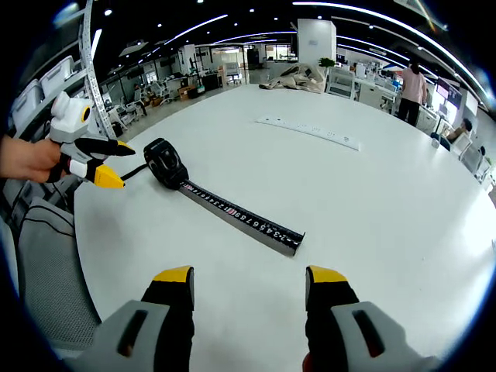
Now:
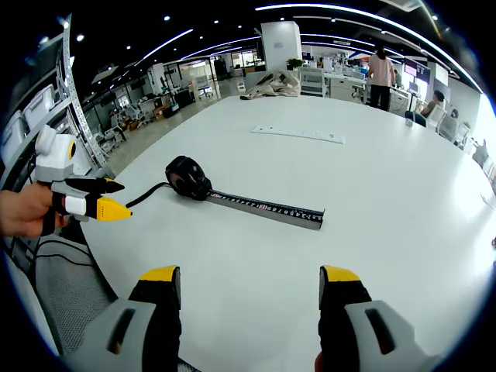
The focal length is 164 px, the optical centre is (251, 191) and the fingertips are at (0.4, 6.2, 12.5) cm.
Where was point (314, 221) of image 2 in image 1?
[287, 245]
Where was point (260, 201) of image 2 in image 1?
[231, 203]
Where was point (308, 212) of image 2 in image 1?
[284, 231]
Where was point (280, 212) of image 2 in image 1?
[248, 223]
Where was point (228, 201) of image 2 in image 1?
[198, 195]
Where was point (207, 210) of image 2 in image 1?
[177, 201]
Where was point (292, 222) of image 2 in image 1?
[260, 238]
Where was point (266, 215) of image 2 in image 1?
[233, 222]
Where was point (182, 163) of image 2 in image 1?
[157, 145]
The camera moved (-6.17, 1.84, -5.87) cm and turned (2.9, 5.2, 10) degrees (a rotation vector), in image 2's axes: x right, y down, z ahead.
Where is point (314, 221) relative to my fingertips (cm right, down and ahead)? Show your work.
In image 1: (287, 245)
Lens distortion: too large to triangulate
Estimated depth ≈ 24.0 cm
Right of the camera ≈ 9.9 cm
Down from the camera ≈ 4.7 cm
Offset = (right, down, depth) − fingertips = (9.9, 4.7, 24.0) − (0.4, 6.2, 12.5) = (9.5, -1.5, 11.5) cm
Between the fingers? no
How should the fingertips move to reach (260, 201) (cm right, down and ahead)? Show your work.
In image 1: (231, 203)
Lens distortion: small
Corrected for the turn = (231, 203) rotated by (-2.9, -5.2, -10) degrees = (219, 216)
Parallax in x = 219 − 260 = -41 px
Pixels from centre = 219 − 251 = -32 px
Depth = (focal length × move right − pixels from centre × move ahead) / parallax = (164 × (-6.17) − (-32) × (-5.87)) / (-41) = (-1011.88 − 187.84) / (-41) = -1199.72 / (-41) = 29.3 cm
Right of the camera = (x − centre x) × depth / focal length = (260 − 251) × 29.3 / 164 = 1.6 cm
Down from the camera = (y − centre y) × depth / focal length = (201 − 191) × 29.3 / 164 = 1.8 cm
Offset = (right, down, depth) − fingertips = (1.6, 1.8, 29.3) − (0.4, 6.2, 12.5) = (1.2, -4.4, 16.8) cm
Between the fingers? no
